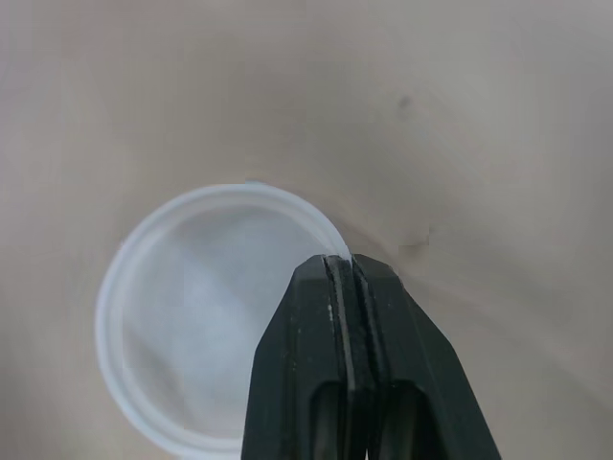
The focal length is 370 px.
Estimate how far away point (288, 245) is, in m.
0.10
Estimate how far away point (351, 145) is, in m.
0.11
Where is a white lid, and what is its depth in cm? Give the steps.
Pixel: (194, 285)
Edge pixels: (137, 428), (270, 187)
Apparent size = √((270 − 137)² + (428 − 187)²) = 275 px
Actual size ≈ 7.1 cm
Depth = focal length × actual size ÷ apparent size = 370 × 7.1 ÷ 275 = 9.6 cm
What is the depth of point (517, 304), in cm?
9.5
